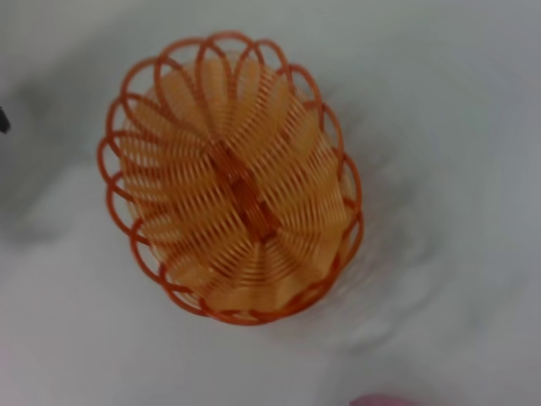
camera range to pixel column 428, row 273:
26.1 cm
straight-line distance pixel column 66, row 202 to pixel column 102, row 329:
9.1 cm
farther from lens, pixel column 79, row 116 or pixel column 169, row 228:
pixel column 79, row 116
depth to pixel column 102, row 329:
29.1 cm
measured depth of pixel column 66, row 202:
33.2 cm
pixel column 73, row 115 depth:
36.1 cm
